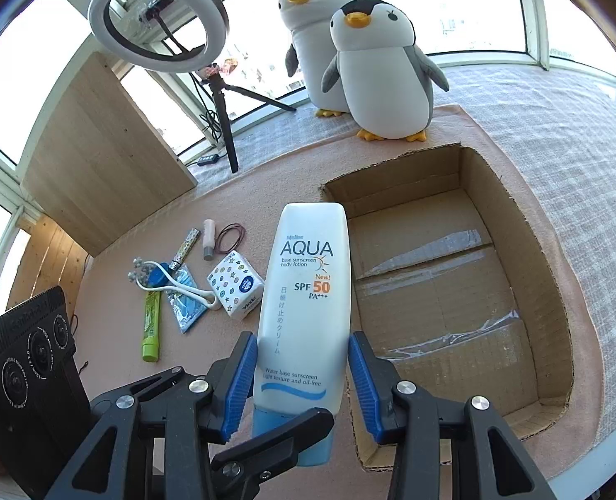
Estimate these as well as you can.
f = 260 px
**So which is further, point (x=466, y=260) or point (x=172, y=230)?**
Point (x=172, y=230).

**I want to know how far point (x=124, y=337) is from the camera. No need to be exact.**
15 inches.

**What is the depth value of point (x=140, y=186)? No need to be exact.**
20 inches.

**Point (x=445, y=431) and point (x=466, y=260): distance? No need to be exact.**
8 inches.

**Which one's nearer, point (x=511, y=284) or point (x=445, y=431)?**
Point (x=445, y=431).

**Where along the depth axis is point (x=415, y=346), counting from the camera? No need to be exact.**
8 inches.

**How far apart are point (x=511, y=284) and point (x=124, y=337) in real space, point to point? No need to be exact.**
24 inches.

